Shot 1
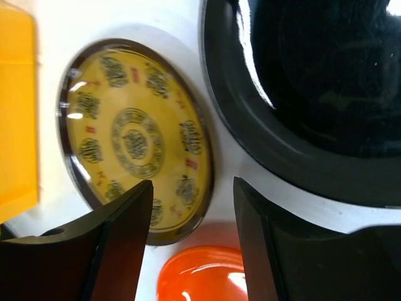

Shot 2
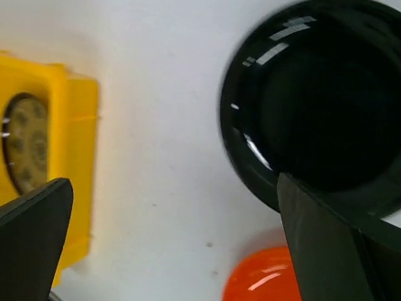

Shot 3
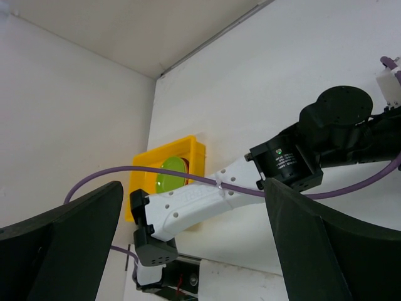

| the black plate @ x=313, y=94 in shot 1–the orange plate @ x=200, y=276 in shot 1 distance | 15.1 centimeters. |
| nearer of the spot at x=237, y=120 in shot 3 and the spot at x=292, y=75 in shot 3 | The spot at x=292, y=75 in shot 3. |
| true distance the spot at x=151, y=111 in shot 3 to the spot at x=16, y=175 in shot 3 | 55.9 centimeters. |
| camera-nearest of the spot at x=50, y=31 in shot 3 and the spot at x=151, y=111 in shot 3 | The spot at x=50, y=31 in shot 3. |
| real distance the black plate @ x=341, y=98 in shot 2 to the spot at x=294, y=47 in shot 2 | 4.5 centimeters. |
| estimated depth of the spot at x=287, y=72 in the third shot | 58.7 centimeters. |
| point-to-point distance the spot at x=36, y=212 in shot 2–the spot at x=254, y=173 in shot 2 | 18.2 centimeters. |
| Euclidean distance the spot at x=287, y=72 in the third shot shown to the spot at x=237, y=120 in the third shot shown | 17.1 centimeters. |
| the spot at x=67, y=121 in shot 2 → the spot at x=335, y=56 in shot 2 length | 24.4 centimeters. |
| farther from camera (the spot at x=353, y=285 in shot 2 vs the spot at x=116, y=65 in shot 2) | The spot at x=116, y=65 in shot 2. |
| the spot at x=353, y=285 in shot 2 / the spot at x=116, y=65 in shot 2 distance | 31.8 centimeters. |
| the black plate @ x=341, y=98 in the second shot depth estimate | 23.2 centimeters. |
